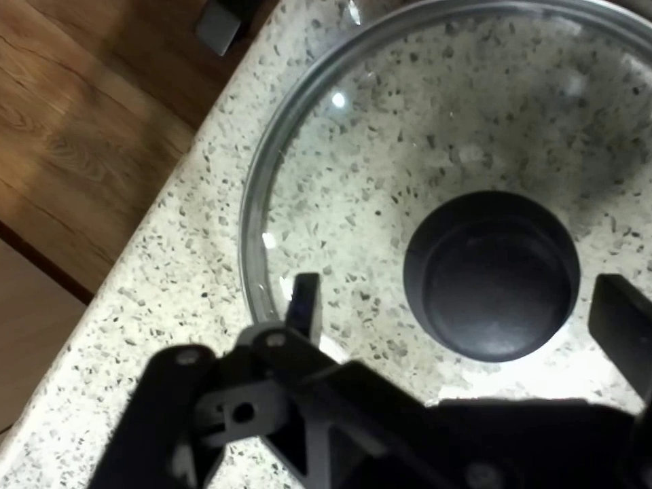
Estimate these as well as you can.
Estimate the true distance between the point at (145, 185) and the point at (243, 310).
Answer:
1052mm
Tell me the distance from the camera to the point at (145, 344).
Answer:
238mm
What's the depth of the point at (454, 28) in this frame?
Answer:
181mm
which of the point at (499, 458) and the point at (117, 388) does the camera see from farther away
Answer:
the point at (117, 388)
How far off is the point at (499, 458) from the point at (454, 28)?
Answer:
158mm
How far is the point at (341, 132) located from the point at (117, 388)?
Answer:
162mm
